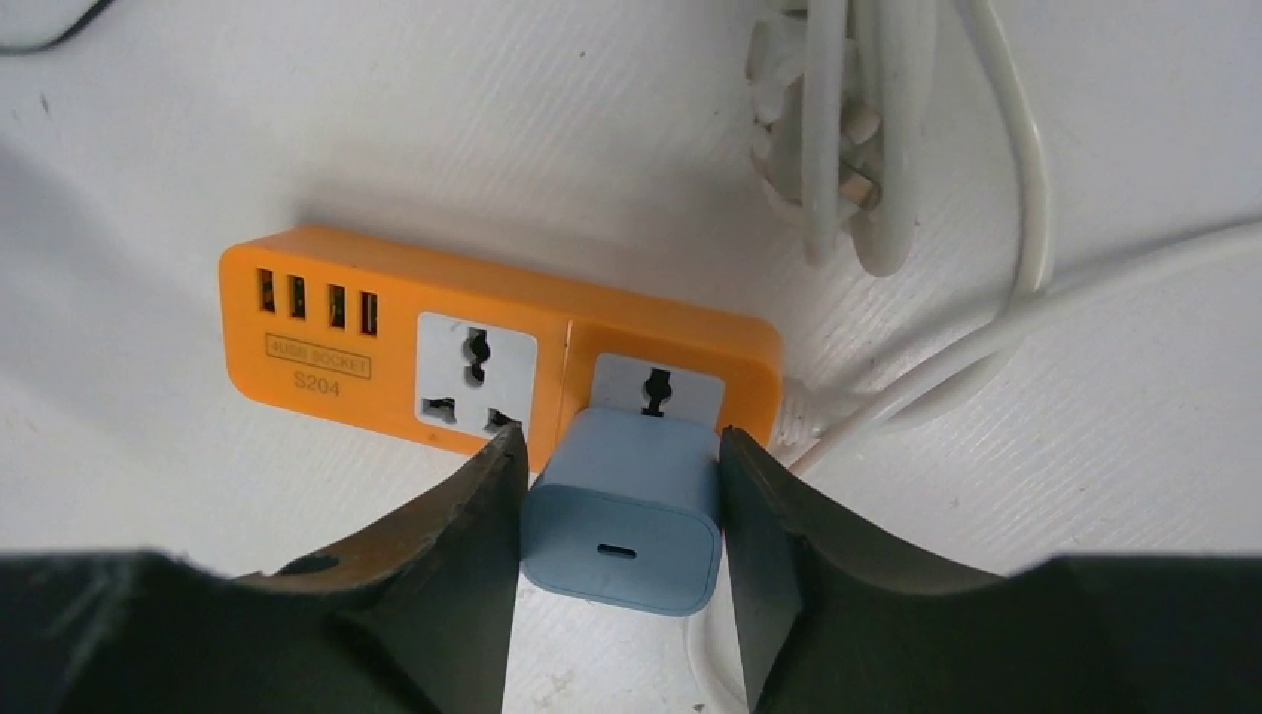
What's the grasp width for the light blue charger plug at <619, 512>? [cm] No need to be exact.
about 4 centimetres
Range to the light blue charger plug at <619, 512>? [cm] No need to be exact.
about 13 centimetres
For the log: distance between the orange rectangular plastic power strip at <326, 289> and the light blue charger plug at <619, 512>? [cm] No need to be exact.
about 10 centimetres
